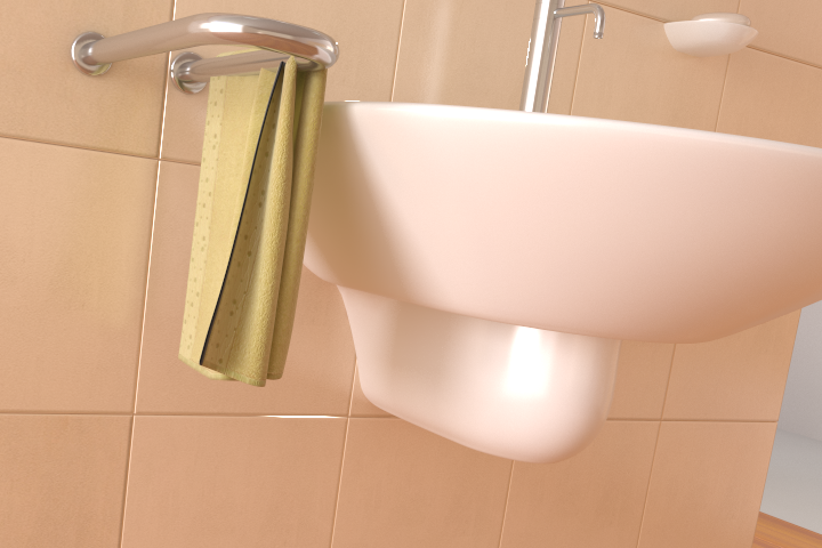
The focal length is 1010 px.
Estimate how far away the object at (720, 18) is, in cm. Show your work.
Edge pixels: (694, 16), (749, 20)
Physical size ≈ 7.2 cm
Apparent size = √((749 - 694)² + (20 - 16)²) = 55 px
Distance from the camera = focal length · physical size / apparent size = 1010 · 7.2 / 55 = 132.2 cm
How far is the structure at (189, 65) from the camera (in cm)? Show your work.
Edge pixels: (82, 72), (324, 33)
Physical size ≈ 20.9 cm
Apparent size = √((324 - 82)² + (72 - 33)²) = 245 px
Distance from the camera = focal length · physical size / apparent size = 1010 · 20.9 / 245 = 86.2 cm
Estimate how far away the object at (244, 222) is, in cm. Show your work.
Edge pixels: (286, 58), (248, 384)
Physical size ≈ 29.5 cm
Apparent size = √((286 - 248)² + (384 - 58)²) = 328 px
Distance from the camera = focal length · physical size / apparent size = 1010 · 29.5 / 328 = 90.8 cm
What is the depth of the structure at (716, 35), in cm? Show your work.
Edge pixels: (667, 39), (757, 33)
Physical size ≈ 11.7 cm
Apparent size = √((757 - 667)² + (39 - 33)²) = 90 px
Distance from the camera = focal length · physical size / apparent size = 1010 · 11.7 / 90 = 131.3 cm
